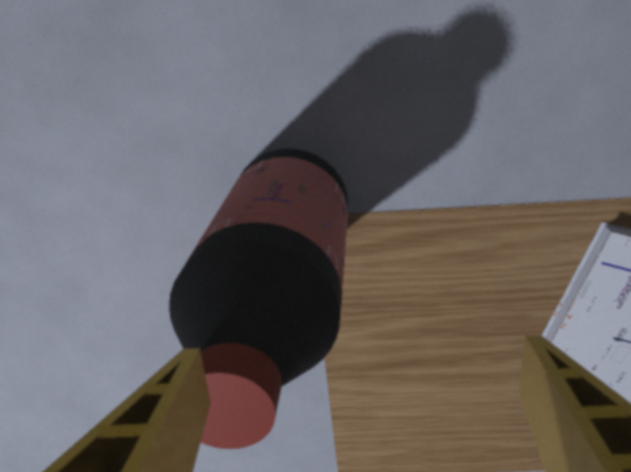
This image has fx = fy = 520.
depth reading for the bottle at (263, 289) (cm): 17.6
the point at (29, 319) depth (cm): 34.8
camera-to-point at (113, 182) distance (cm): 29.8
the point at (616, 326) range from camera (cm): 29.7
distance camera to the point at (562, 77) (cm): 24.9
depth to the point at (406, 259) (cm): 30.4
